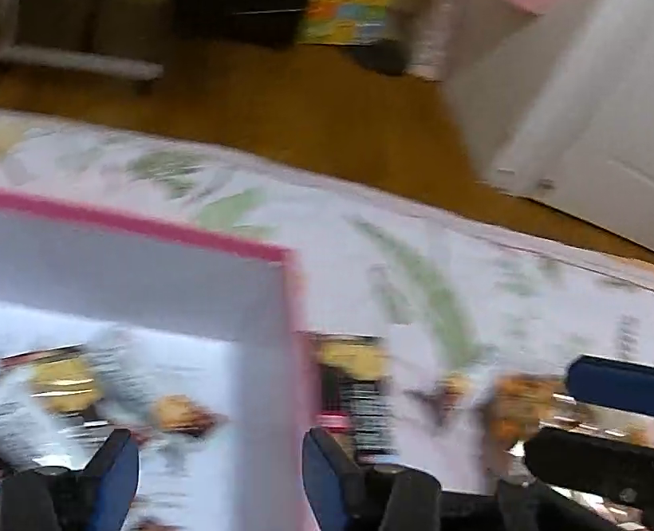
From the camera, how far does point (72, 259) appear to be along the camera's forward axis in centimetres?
32.8

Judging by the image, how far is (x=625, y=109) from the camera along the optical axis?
1353mm

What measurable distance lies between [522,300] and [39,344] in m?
0.438

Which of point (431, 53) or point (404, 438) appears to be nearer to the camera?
point (404, 438)

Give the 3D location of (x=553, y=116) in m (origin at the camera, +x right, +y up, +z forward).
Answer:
(0.575, 0.369, 1.381)

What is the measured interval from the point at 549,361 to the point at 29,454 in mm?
447

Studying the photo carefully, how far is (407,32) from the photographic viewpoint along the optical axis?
5.876 feet

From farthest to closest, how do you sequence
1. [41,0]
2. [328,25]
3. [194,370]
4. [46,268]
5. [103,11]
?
[328,25]
[103,11]
[41,0]
[194,370]
[46,268]

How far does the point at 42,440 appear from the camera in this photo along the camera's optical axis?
0.283 metres

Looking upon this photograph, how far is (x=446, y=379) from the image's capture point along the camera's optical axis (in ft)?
1.530

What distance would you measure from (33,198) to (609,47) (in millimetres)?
1338

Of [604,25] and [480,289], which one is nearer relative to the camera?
[480,289]

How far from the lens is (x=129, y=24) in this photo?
4.603ft

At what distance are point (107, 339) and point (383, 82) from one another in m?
1.467

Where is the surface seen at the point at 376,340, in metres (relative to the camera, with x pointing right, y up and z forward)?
(0.038, -0.056, 0.456)

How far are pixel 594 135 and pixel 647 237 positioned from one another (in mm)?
490

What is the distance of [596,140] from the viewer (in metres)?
1.429

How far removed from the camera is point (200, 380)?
38.2 centimetres

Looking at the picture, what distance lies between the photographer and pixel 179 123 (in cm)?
122.6

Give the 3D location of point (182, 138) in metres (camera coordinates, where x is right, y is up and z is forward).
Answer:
(-0.296, 0.269, 1.202)

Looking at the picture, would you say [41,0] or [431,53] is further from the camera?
[431,53]

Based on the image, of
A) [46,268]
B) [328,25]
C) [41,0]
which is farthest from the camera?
[328,25]

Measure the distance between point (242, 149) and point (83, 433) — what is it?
1.018 meters
